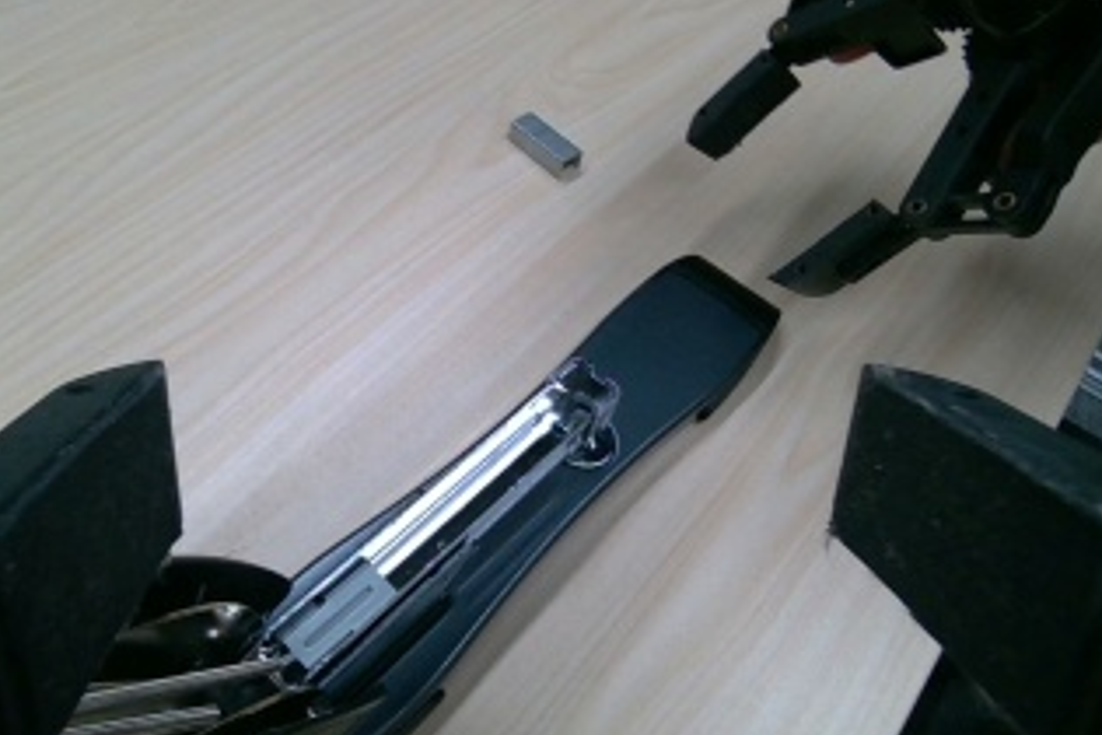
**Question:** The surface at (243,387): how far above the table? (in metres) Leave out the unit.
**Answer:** 0.000

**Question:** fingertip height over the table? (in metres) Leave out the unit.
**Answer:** 0.132

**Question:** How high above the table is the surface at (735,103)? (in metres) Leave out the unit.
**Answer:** 0.049

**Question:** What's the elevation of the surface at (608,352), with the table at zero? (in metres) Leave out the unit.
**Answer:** 0.018

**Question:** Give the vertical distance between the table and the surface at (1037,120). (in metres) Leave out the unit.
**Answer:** 0.099

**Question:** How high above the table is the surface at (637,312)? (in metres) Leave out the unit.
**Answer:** 0.019

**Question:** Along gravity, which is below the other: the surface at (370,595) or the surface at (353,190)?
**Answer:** surface at (353,190)

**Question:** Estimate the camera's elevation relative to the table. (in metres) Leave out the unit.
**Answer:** 0.226

